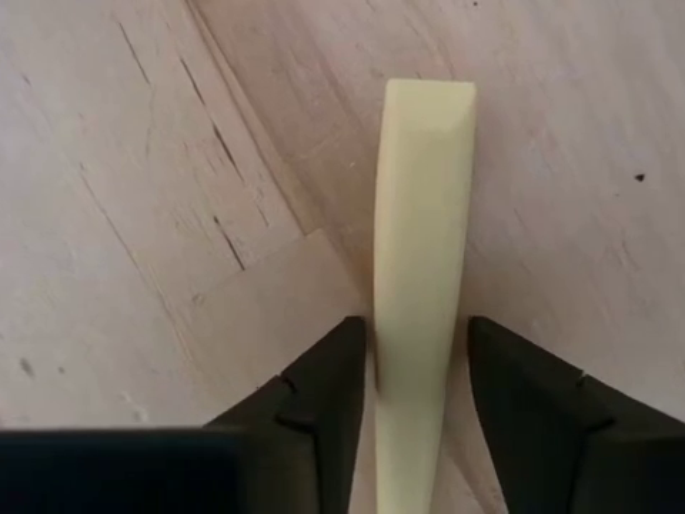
1. The pale yellow handle seen at (424, 244) to the spot at (27, 164), how far?
0.093 meters
2. The spot at (672, 253) and the spot at (0, 64): distance?
0.158 meters
3. How far apart, point to point, are the spot at (560, 52) and the spot at (585, 107)?
0.013 meters
4. Tell me the distance between the camera and the pale yellow handle seen at (424, 244).
0.099 meters
5. If I'm looking through this camera, how far away is the spot at (672, 253)?
0.100 meters
6. Tell me how far into the scene the spot at (27, 164) sits, measured from the camera.
0.111 meters
7. Find the real distance, not the image one, between the spot at (288, 243) and the spot at (26, 186).
0.062 meters
8. Depth of the spot at (288, 243) from the viewer?
0.108 meters
